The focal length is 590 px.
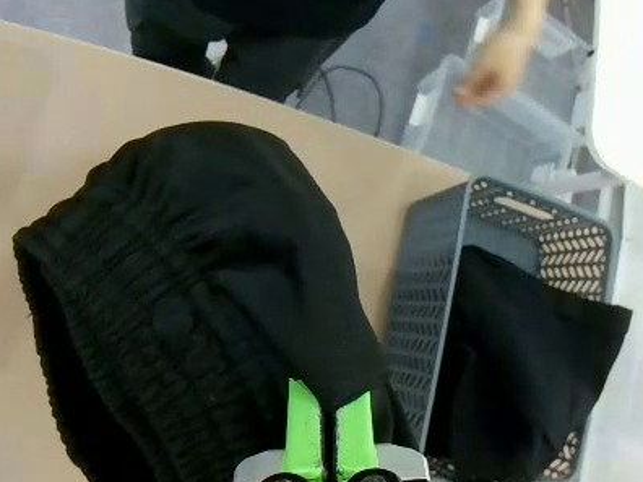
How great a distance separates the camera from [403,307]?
613mm

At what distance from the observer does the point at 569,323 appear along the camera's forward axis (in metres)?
0.61

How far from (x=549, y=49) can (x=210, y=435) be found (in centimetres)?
211.5

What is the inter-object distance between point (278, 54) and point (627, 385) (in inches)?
64.33

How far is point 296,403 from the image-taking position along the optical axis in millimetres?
131

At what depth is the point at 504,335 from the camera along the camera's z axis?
0.52m

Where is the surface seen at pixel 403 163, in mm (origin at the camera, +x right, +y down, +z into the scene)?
(93, -90, 669)

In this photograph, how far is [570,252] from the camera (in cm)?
67.9

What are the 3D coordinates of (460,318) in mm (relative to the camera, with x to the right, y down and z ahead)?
(130, 73, 543)

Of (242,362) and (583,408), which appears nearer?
(242,362)

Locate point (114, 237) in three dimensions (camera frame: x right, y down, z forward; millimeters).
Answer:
(-57, -1, 157)

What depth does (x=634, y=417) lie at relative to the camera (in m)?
1.69

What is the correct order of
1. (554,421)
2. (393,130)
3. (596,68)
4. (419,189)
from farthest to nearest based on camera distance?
(393,130)
(596,68)
(419,189)
(554,421)

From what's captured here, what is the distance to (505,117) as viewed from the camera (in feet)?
5.73

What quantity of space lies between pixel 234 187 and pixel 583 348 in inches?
21.51

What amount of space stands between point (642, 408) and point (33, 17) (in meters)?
2.14

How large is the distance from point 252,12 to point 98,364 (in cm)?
60.0

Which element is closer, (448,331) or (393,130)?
(448,331)

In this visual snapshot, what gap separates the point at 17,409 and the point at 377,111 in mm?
1379

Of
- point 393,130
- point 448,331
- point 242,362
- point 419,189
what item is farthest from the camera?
point 393,130

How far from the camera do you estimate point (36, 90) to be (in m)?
0.52

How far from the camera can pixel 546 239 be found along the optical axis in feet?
2.34

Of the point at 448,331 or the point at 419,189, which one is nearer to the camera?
the point at 448,331
